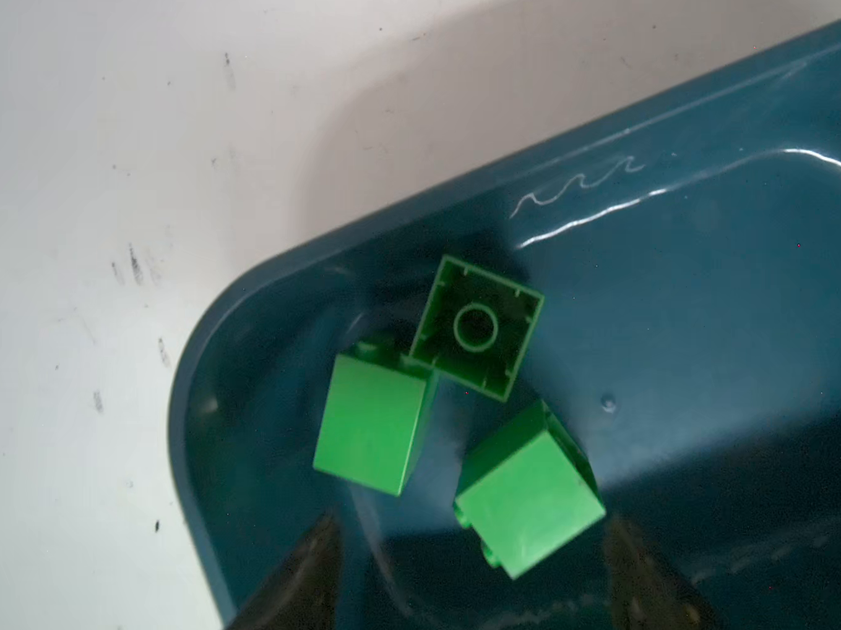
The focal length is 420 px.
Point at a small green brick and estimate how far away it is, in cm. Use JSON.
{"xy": [380, 389], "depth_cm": 13.7}
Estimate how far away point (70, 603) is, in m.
0.198
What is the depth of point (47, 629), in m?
0.200
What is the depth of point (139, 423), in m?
0.187
